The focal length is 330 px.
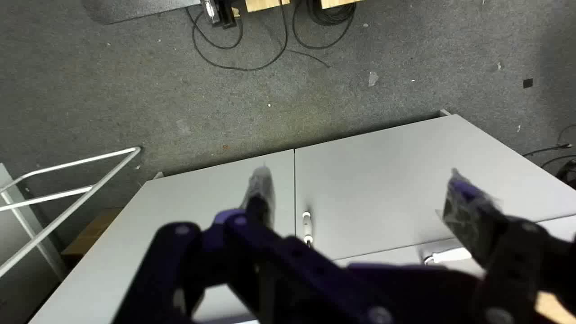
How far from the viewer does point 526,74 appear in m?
1.422

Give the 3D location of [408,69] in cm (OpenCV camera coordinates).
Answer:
(51.2, -40.7, 143.1)

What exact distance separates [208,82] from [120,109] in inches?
17.62

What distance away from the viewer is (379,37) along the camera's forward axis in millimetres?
1389

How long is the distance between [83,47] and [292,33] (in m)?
0.935

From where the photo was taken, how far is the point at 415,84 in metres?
1.452

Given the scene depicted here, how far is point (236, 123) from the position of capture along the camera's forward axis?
61.41 inches

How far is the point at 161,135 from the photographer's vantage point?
1598 mm

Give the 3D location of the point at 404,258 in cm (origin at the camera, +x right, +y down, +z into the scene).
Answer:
(22.2, 18.8, 64.7)

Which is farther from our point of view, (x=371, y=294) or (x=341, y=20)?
(x=341, y=20)

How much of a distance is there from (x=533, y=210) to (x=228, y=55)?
4.046ft

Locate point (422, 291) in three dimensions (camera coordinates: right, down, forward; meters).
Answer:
(0.035, 0.034, 0.087)

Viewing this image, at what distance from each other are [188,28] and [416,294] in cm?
153.6

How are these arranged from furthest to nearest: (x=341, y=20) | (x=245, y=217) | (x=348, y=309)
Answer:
(x=341, y=20) > (x=245, y=217) > (x=348, y=309)

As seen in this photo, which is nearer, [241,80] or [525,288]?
[525,288]

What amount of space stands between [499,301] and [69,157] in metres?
1.977

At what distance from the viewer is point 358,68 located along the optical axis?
1.439 metres

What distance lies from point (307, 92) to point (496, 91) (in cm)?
82.8

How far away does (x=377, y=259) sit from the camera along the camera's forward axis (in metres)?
0.672

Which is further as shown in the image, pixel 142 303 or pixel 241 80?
pixel 241 80

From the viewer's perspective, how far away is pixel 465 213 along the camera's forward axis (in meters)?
0.142

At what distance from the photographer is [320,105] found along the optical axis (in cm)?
150.4

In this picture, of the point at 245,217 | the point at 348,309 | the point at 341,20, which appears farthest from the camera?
the point at 341,20
